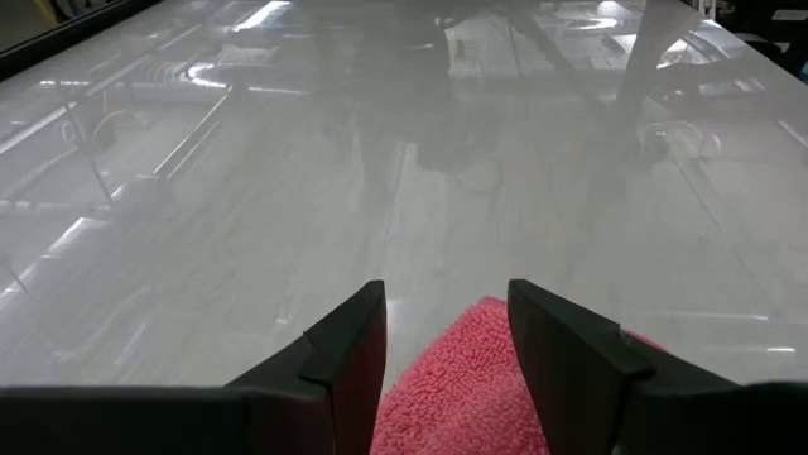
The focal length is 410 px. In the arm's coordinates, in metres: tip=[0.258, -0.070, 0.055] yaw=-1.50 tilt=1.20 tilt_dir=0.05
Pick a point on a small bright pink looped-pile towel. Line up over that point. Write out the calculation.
Small bright pink looped-pile towel: pixel (456, 410)
Spot straight below the gripper: (429, 408)
Error right in the picture ~ 0.010 m
Error up in the picture ~ -0.001 m
Picture right, in the arm's axes = (cos(yaw), sin(yaw)) = (cos(-1.50), sin(-1.50)) = (0.071, -0.997)
Picture up, in the arm's axes = (-sin(yaw), cos(yaw)) = (0.997, 0.071)
Move = error right * picture right + error up * picture up = 0.010 * (0.071, -0.997) + (-0.001) * (0.997, 0.071) = (0.000, -0.010) m
New position = tip + move = (0.258, -0.070) + (0.000, -0.010) = (0.258, -0.080) m
Length of the move = sqrt(0.000**2 + (-0.010)**2) = 0.010 m
Lined up before the move (within 0.02 m)? 0.010 < 0.02, so yes
